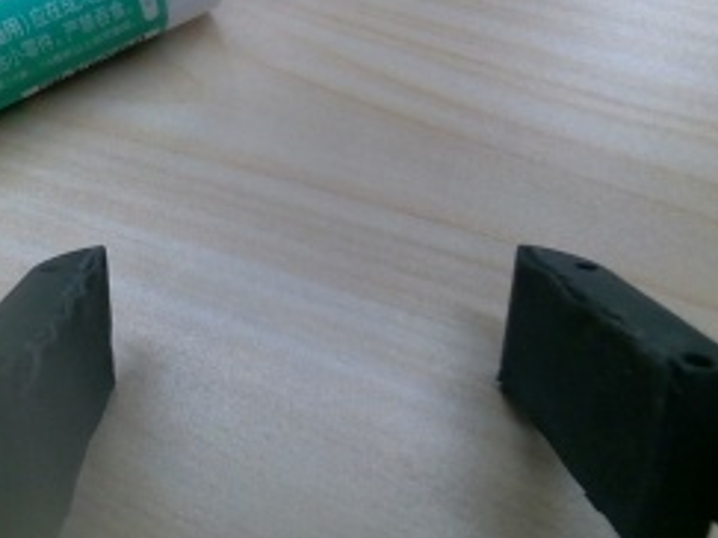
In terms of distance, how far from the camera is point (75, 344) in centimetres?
7.2

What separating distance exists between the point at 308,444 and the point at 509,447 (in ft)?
0.107

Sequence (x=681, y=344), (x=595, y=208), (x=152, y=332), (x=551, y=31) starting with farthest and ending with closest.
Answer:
(x=551, y=31)
(x=595, y=208)
(x=152, y=332)
(x=681, y=344)

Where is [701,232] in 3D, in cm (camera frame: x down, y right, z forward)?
(-0.7, 6.5, 13.6)

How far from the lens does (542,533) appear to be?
0.344ft

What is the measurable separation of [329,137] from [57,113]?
0.060m

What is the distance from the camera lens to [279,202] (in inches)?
5.02

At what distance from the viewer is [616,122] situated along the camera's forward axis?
14.7 centimetres

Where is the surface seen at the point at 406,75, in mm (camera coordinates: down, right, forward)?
(-44, 10, 147)

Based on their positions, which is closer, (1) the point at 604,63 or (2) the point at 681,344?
(2) the point at 681,344

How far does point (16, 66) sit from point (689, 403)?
12.3 cm

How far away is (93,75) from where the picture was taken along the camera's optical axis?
13.7 cm

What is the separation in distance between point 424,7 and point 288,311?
3.46 inches

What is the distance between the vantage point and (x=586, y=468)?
82 millimetres

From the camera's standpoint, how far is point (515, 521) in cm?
10.5

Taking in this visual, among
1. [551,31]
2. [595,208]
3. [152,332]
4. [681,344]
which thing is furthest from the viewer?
[551,31]

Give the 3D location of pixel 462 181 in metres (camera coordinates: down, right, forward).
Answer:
(-0.018, 0.020, 0.135)

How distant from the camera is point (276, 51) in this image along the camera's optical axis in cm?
14.7

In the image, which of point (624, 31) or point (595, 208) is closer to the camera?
point (595, 208)

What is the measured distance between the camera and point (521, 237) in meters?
0.130

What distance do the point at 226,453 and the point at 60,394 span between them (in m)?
0.040

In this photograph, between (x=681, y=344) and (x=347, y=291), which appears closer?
(x=681, y=344)

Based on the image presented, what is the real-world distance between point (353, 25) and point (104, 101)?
62mm
